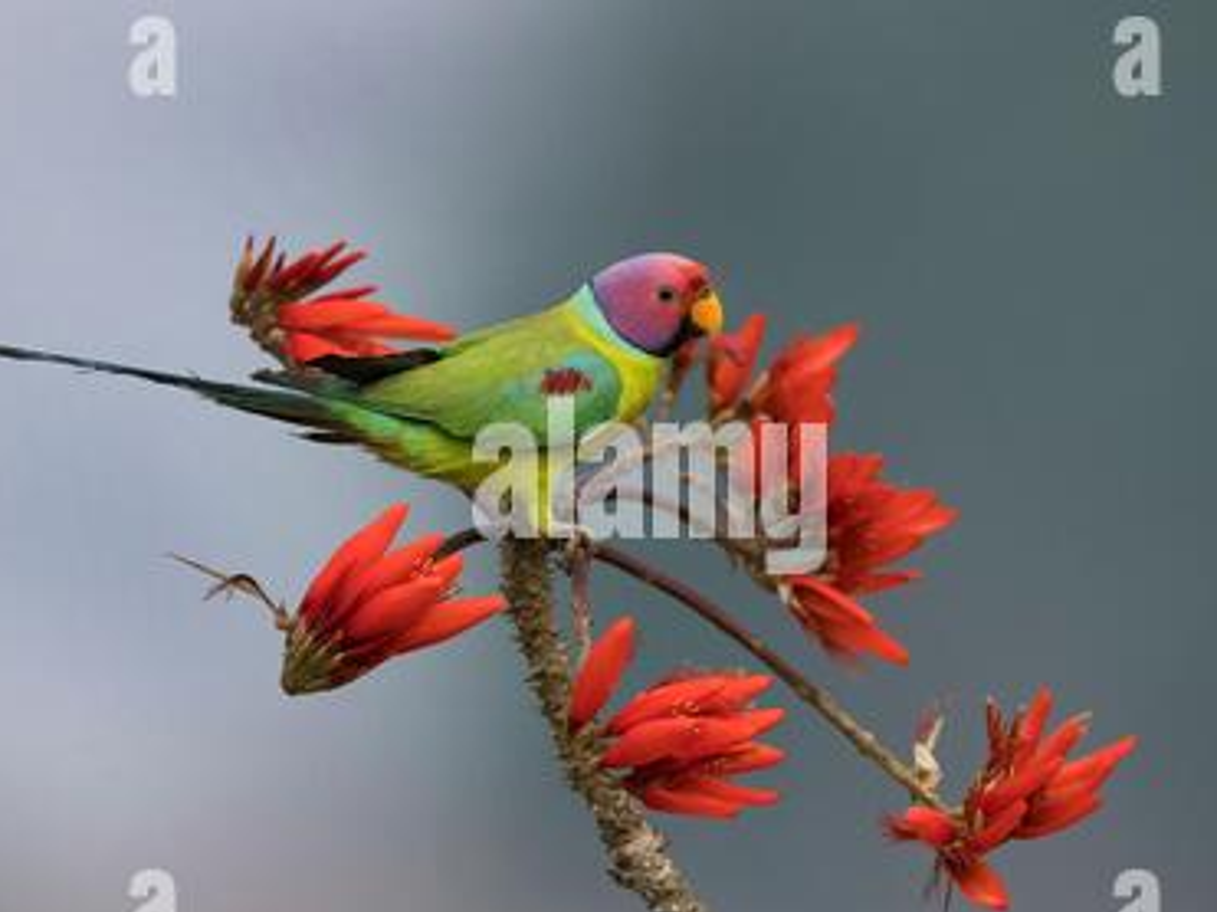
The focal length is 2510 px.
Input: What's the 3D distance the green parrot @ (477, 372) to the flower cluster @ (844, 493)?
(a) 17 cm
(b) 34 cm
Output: a
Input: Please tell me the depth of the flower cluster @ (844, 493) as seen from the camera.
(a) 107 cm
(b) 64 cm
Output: a
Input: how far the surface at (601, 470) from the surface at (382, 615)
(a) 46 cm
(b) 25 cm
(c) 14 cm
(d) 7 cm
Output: c
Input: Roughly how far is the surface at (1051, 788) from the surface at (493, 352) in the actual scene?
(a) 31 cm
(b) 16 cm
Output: a
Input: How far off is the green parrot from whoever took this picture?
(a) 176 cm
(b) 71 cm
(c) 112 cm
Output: c
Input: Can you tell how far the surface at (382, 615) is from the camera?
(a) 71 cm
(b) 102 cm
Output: b
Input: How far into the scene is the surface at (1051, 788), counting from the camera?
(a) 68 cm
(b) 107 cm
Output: b
